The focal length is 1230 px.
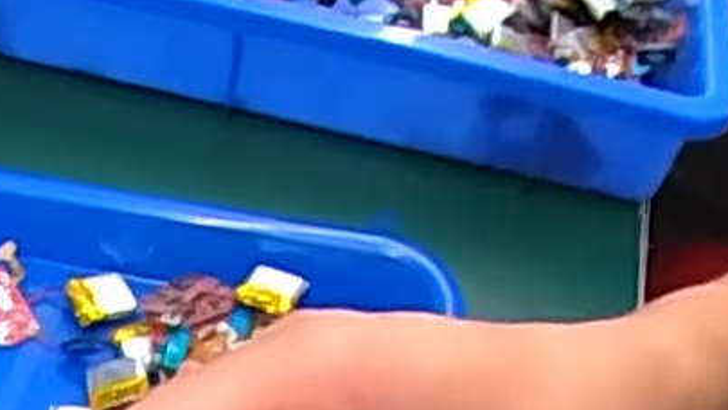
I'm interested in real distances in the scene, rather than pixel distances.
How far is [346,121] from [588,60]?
11.0cm

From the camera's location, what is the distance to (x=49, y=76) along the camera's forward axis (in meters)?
0.508

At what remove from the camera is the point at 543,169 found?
49.4cm

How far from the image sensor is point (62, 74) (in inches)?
19.99

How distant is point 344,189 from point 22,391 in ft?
0.489

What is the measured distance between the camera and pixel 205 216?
427 millimetres

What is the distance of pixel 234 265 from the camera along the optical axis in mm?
435

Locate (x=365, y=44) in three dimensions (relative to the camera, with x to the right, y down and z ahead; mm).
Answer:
(1, -60, 454)

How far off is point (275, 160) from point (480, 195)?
8.2 centimetres

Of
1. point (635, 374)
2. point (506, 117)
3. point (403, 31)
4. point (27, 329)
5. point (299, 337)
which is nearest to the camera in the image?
point (299, 337)

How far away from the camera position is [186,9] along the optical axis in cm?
46.0

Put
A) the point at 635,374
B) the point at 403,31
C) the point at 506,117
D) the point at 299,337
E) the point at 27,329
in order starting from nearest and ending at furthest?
the point at 299,337, the point at 635,374, the point at 27,329, the point at 506,117, the point at 403,31

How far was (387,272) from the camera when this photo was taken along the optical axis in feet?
1.429

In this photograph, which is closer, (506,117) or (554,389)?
(554,389)

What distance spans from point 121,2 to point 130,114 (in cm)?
5.8

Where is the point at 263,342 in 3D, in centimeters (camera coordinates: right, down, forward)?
(-1.9, 2.6, 23.4)

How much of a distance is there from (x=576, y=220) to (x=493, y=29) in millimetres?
94

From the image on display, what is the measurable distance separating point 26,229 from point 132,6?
0.320 ft

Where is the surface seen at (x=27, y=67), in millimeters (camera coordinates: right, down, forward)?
(-142, -58, 508)

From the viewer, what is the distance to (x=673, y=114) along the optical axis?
44.9 cm

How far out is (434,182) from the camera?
0.492 m

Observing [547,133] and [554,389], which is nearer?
[554,389]

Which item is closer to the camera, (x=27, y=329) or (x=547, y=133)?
(x=27, y=329)
